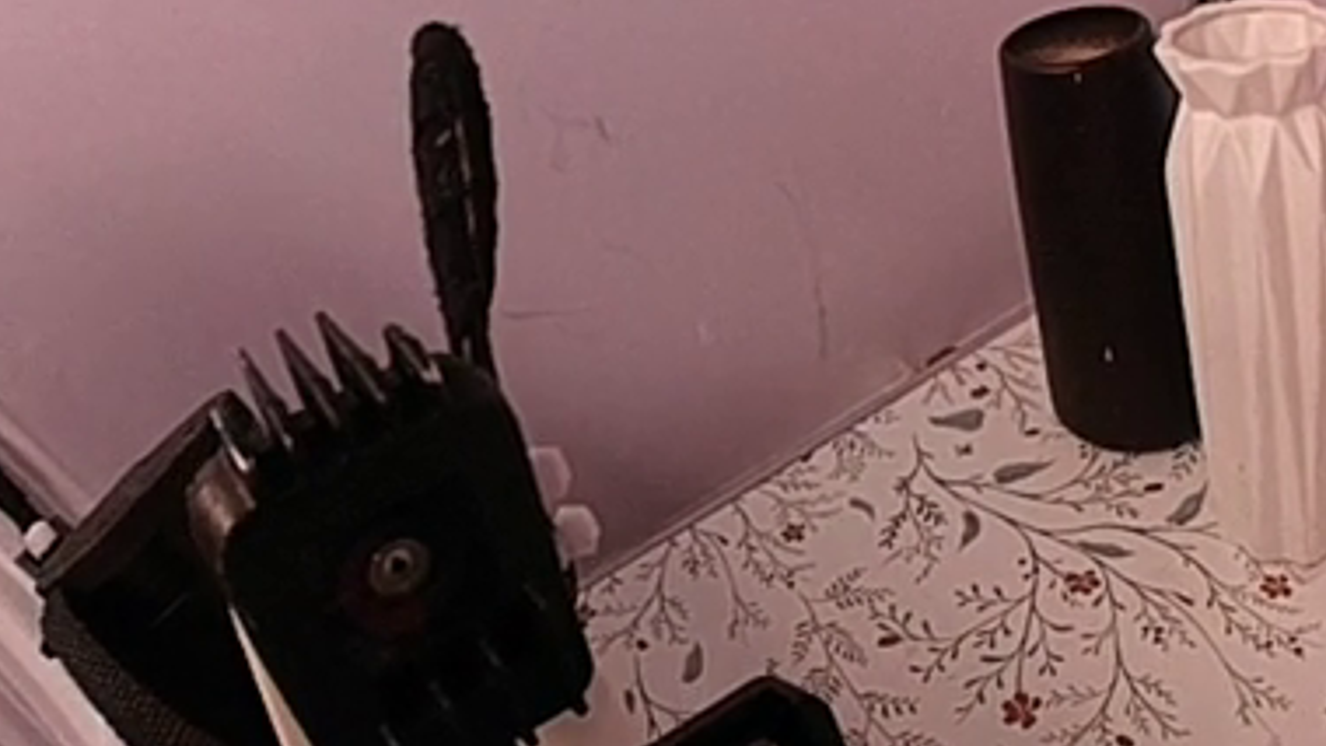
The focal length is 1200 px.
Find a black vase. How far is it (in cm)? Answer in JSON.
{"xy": [1089, 99], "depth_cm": 49.8}
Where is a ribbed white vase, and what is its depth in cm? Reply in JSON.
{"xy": [1261, 162], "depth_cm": 40.0}
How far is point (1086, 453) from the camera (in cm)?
60.9
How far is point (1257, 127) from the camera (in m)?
0.398
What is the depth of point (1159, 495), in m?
0.568
